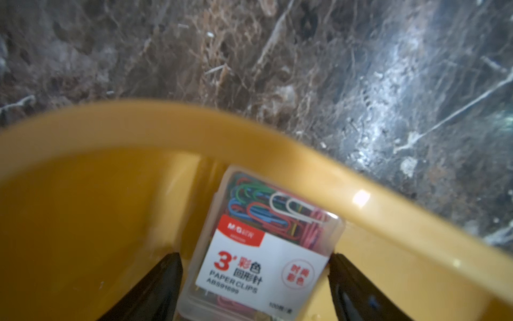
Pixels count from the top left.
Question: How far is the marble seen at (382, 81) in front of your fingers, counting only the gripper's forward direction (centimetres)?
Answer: 2.5 cm from the fingertips.

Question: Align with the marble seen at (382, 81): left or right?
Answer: Looks like right.

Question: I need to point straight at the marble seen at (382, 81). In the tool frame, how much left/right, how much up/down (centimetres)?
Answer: You'd move 5.8 cm right and 8.1 cm up.

